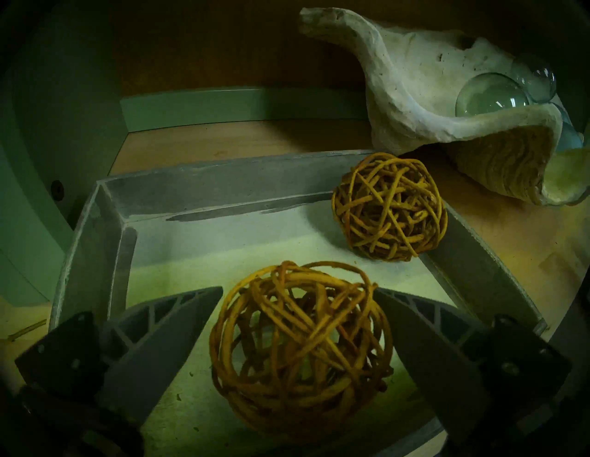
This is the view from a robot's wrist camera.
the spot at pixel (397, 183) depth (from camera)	13.3 centimeters.
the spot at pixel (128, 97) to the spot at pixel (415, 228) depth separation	13.3 centimeters.
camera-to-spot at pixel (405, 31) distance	26.1 centimeters.
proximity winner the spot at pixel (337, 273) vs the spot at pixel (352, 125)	The spot at pixel (337, 273).
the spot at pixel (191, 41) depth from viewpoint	26.4 centimeters.
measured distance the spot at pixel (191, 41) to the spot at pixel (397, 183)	33.9 centimeters.
